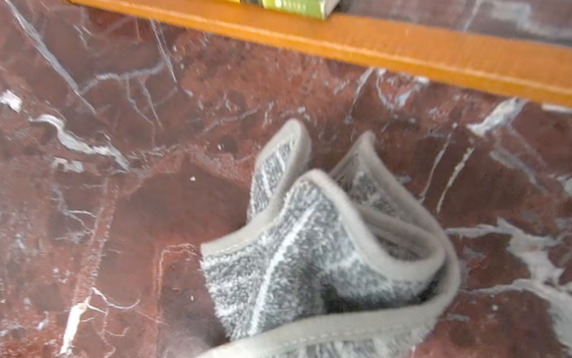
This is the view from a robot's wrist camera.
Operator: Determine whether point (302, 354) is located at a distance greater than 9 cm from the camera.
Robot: yes
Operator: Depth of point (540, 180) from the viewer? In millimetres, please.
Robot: 196 mm
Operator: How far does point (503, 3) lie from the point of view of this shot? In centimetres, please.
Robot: 21.7 cm
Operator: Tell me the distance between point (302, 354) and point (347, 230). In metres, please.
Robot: 0.043 m
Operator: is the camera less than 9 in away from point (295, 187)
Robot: yes
